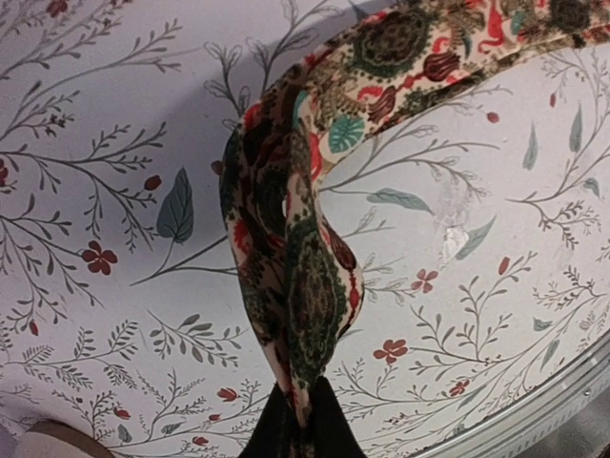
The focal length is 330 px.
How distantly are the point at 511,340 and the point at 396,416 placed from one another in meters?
0.096

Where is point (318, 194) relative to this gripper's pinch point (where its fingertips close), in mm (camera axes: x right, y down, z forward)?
(7, -65, 46)

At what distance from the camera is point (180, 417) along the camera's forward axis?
0.569 ft

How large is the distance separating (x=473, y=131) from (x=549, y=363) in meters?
0.218

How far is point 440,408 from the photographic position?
0.645 ft

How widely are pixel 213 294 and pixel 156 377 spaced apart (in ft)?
0.232

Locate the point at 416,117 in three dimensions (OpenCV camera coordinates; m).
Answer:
(0.051, -0.047, 0.133)

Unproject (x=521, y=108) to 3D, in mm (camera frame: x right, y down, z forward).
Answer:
(115, -61, 136)

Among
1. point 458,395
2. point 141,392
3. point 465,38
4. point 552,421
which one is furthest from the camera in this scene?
point 552,421

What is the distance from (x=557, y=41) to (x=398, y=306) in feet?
0.552

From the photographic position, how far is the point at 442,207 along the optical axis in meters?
0.148

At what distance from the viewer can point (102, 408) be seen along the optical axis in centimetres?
16.7

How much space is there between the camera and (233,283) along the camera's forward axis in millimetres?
148

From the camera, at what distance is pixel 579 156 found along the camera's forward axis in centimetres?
14.8

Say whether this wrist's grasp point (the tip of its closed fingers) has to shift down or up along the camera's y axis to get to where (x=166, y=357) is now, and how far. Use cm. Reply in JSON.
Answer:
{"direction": "down", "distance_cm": 2.1}

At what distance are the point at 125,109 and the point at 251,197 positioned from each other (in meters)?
0.069

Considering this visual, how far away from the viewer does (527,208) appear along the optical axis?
0.154m

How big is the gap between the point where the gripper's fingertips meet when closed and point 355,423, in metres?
0.131

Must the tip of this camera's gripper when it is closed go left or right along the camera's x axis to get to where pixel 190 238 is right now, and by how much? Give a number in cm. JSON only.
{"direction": "left", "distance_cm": 5.0}

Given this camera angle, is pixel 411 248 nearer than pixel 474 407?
Yes

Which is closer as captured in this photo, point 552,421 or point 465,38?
point 465,38

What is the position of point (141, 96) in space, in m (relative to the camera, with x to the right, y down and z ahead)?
(-0.067, -0.053, 0.118)

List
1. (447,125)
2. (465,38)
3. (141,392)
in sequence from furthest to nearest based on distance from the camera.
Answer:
(141,392) → (447,125) → (465,38)

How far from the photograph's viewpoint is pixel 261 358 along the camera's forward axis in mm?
163

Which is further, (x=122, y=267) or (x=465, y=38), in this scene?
(x=122, y=267)

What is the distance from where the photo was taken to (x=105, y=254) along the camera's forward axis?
0.448ft

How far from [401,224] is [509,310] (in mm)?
106
